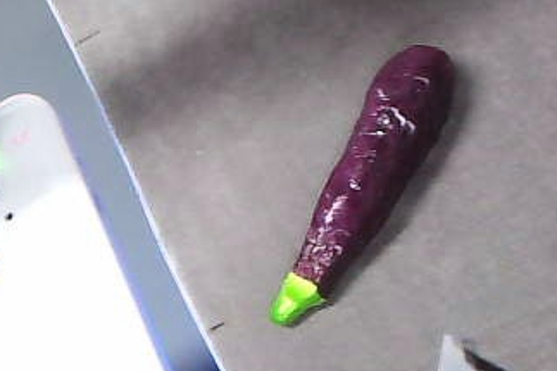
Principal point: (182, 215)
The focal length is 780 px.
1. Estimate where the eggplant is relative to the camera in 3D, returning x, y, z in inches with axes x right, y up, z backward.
(4.6, 2.4, -15.9)
